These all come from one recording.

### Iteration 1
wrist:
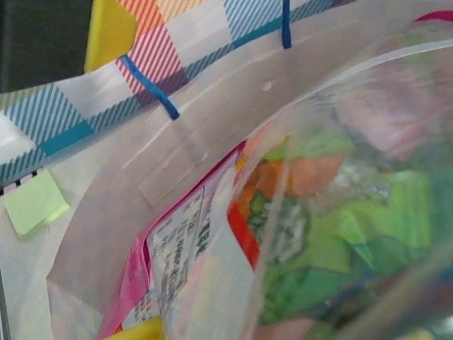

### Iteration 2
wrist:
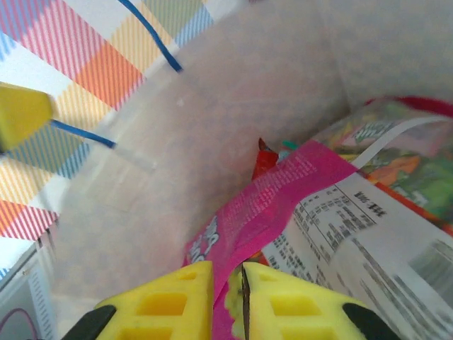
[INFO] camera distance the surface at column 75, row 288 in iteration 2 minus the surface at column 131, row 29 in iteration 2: -298 millimetres.
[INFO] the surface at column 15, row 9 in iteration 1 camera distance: 141 millimetres.
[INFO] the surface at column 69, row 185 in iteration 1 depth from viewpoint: 538 millimetres.
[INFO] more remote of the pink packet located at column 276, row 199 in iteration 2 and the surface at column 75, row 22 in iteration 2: The surface at column 75, row 22 in iteration 2.
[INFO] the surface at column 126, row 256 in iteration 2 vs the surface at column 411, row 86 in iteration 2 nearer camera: The surface at column 411, row 86 in iteration 2.
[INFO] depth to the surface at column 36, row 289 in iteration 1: 468 millimetres.
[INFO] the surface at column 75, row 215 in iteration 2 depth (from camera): 177 millimetres.
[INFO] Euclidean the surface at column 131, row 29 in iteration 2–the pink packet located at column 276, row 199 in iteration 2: 437 millimetres.
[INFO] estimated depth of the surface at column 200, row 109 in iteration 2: 219 millimetres.
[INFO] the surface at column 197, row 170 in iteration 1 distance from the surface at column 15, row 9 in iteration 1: 131 millimetres.
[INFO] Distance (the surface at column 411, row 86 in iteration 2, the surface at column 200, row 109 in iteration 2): 144 millimetres.
